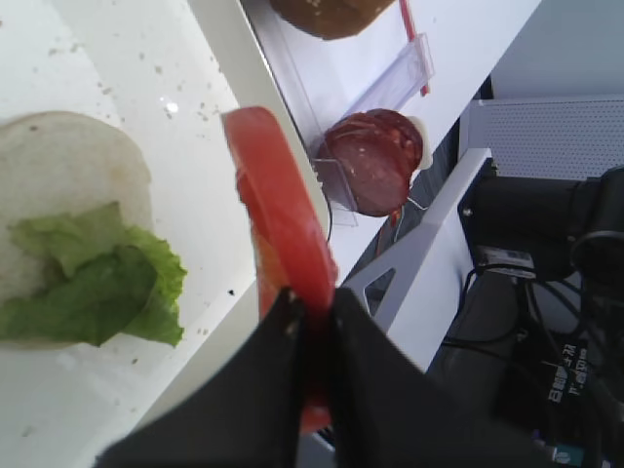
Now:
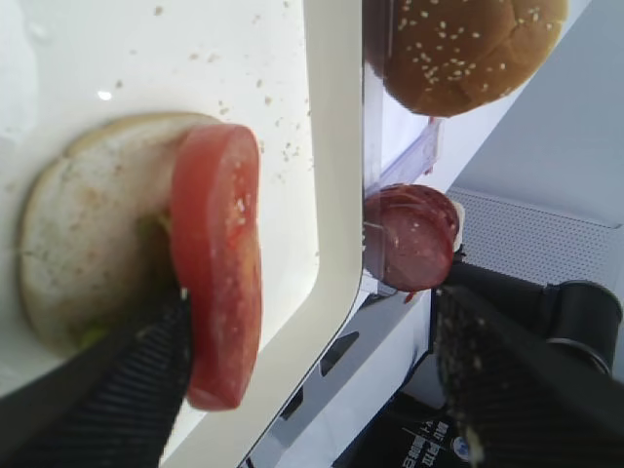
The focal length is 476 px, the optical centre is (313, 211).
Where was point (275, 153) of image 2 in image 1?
[188, 116]
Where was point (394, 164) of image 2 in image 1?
[368, 94]
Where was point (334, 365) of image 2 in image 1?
[381, 302]
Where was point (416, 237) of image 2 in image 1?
[367, 161]
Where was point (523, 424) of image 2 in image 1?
on the gripper
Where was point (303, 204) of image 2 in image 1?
hidden
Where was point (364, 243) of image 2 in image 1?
[319, 179]
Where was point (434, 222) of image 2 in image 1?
[377, 143]
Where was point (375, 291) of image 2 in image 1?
[355, 222]
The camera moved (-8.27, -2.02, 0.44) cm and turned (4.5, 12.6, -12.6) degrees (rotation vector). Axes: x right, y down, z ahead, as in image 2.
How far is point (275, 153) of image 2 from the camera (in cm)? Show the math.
Same point in image 1: (188, 116)
Lens distortion: small
Corrected for the turn = (188, 116) rotated by (-4.5, -12.6, 12.6) degrees = (93, 110)
Shift in x = 93 - 275 = -182 px
Pixels from centre = 93 - 313 = -220 px
Depth = (focal length * move right - pixels from centre * move ahead) / shift = (476 * (-8.27) - (-220) * 0.44) / (-182) = (-3936.52 - (-96.8)) / (-182) = -3839.72 / (-182) = 21.1 cm
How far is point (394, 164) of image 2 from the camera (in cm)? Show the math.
Same point in image 1: (368, 94)
Lens distortion: small
Corrected for the turn = (368, 94) rotated by (-4.5, -12.6, 12.6) degrees = (283, 136)
Shift in x = 283 - 394 = -111 px
Pixels from centre = 283 - 313 = -30 px
Depth = (focal length * move right - pixels from centre * move ahead) / shift = (476 * (-8.27) - (-30) * 0.44) / (-111) = (-3936.52 - (-13.2)) / (-111) = -3923.32 / (-111) = 35.3 cm
